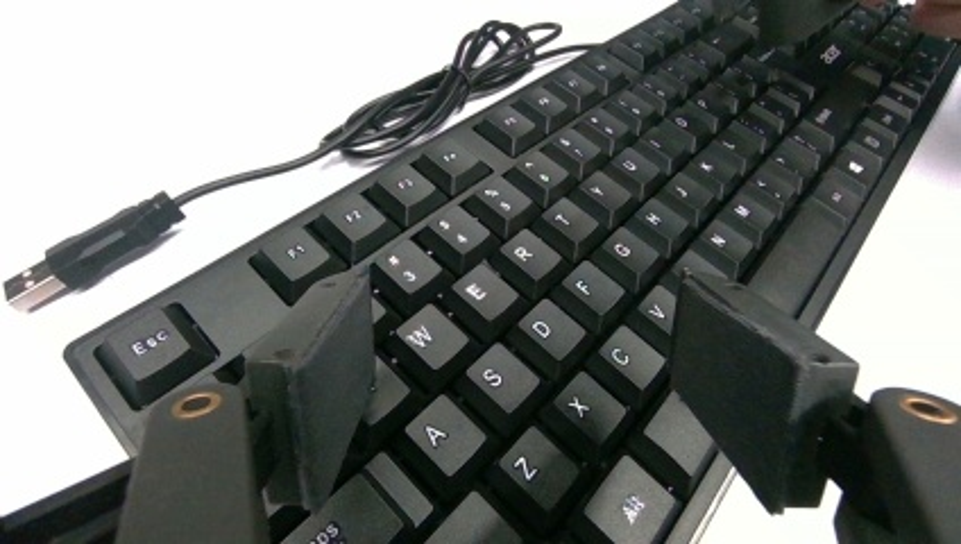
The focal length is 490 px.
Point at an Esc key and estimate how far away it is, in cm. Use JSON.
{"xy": [152, 350], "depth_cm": 10.7}
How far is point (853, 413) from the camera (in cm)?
6.6
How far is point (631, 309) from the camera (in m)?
0.139
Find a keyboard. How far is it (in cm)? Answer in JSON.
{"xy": [590, 227], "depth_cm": 14.7}
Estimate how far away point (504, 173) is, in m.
0.161
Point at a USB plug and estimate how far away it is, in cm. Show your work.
Location: (35, 284)
Endpoints: (84, 235), (103, 274)
Size in pixels = sqrt((103 - 84)^2 + (274 - 235)^2) = 43 px
Physical size ≈ 1.2 cm
Depth = focal length * physical size / size in pixels = 490 * 1.2 / 43 = 13.7 cm
